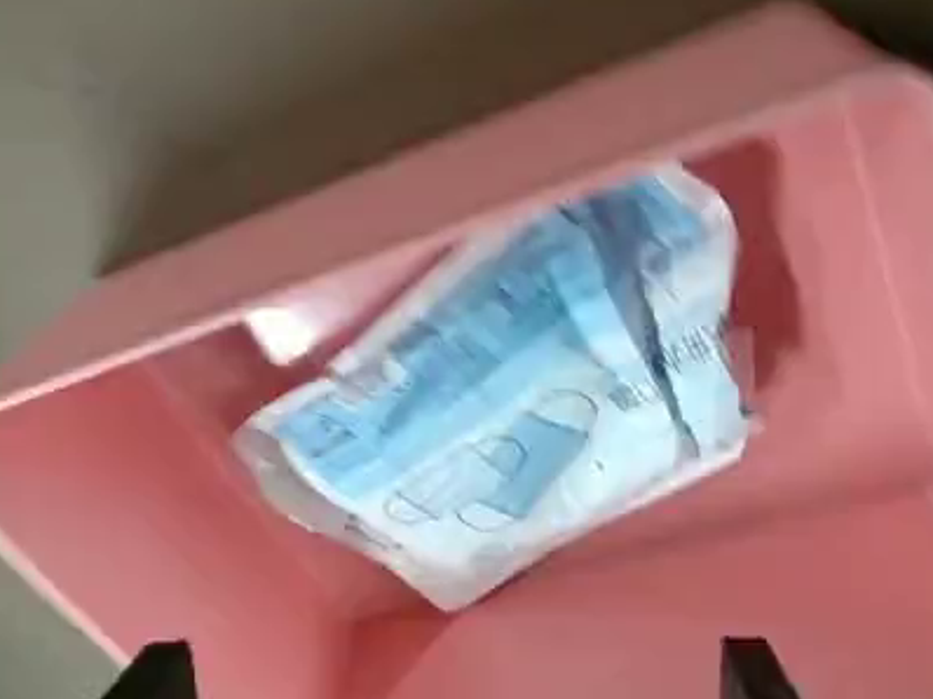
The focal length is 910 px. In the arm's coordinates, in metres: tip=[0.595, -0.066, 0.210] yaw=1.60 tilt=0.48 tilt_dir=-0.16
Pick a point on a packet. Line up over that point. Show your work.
Packet: at (514, 385)
Where the gripper would land: (548, 168)
Offset right in the picture ≈ -0.010 m
Offset up in the picture ≈ -0.080 m
Picture right, in the arm's axes = (cos(yaw), sin(yaw)) = (cos(1.60), sin(1.60)) = (-0.029, 1.000)
Picture up, in the arm's axes = (-sin(yaw), cos(yaw)) = (-1.000, -0.029)
Move = offset right × picture right + offset up × picture up = -0.010 × (-0.029, 1.000) + (-0.080) × (-1.000, -0.029) = (0.080, -0.008) m
Goal = tip + move = (0.595, -0.066) + (0.080, -0.008) = (0.675, -0.074) m
Length of the move = √(0.080² + (-0.008)²) = 0.080 m
Lined up before the move (within 0.02 m)? 0.080 ≥ 0.02, so no
